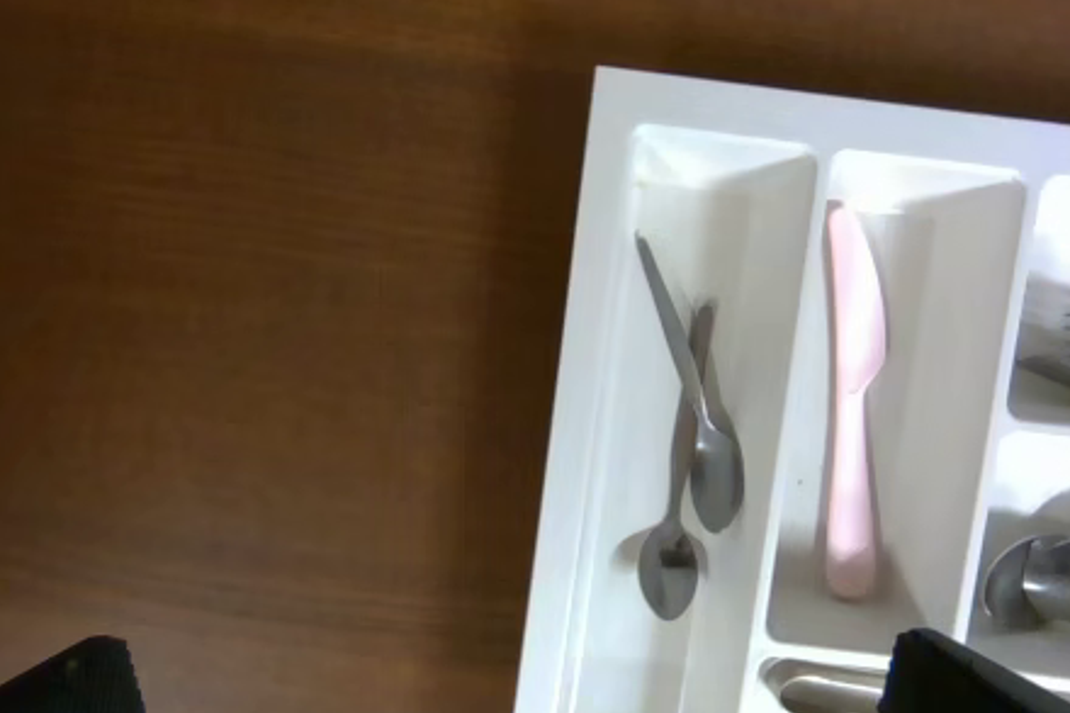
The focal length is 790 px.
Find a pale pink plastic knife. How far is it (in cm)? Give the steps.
Position in the image: (859, 293)
Opposite edges: (854, 597), (857, 217)
Apparent size = sqrt((857 - 854)**2 + (597 - 217)**2) = 380 px
Real size ~ 17.0 cm
Distance = focal length * real size / apparent size = 790 * 17.0 / 380 = 35.3 cm
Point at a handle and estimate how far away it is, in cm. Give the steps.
Position in the image: (852, 543)
Opposite edges: (851, 395), (851, 597)
Apparent size = 597 - 395 = 202 px
Real size ~ 9.2 cm
Distance = focal length * real size / apparent size = 790 * 9.2 / 202 = 36.0 cm
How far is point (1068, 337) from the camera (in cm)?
34.8
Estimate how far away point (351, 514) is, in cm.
36.8
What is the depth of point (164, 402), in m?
0.367
